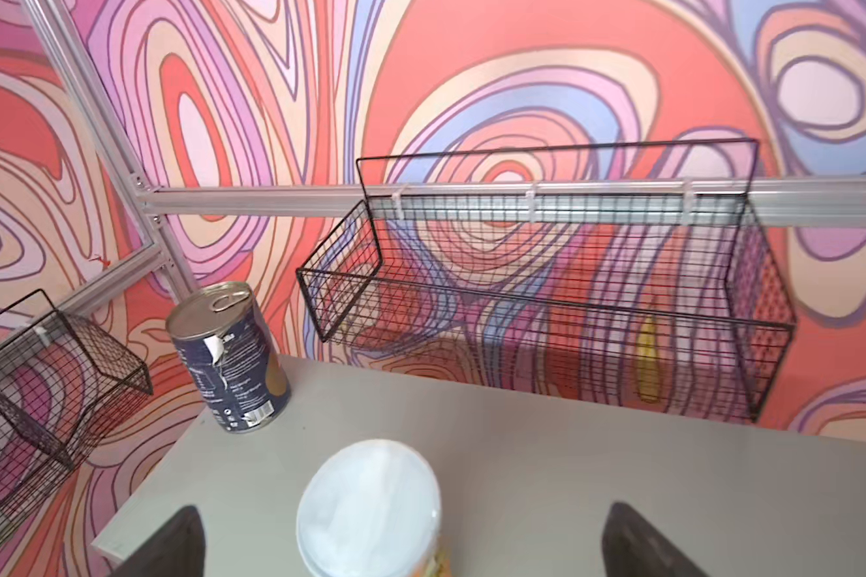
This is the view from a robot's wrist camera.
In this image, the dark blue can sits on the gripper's left.
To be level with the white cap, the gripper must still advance 8 cm.
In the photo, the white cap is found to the left of the gripper.
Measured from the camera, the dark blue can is 35 cm away.
